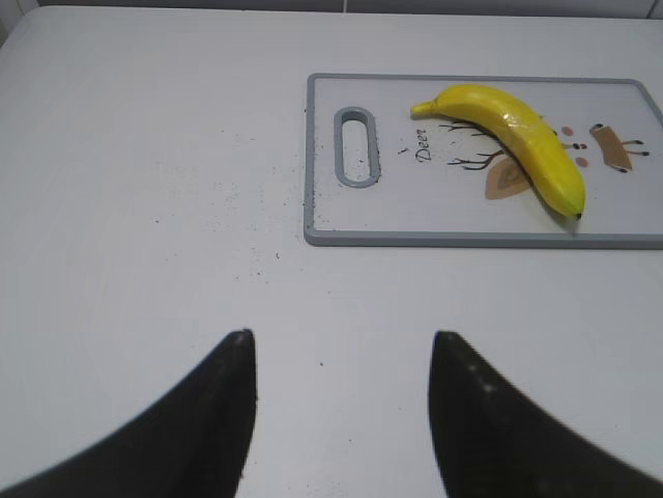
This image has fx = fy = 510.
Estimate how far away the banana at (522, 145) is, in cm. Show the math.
Actual size ≈ 16.2 cm
Edges: (442, 92), (584, 186)
Apparent size = sqrt((584 - 442)^2 + (186 - 92)^2) = 170 px
Distance from the camera = focal length * actual size / apparent size = 510 * 16.2 / 170 = 48.6 cm
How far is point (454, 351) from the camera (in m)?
0.106
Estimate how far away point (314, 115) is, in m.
0.510
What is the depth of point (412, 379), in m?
0.340
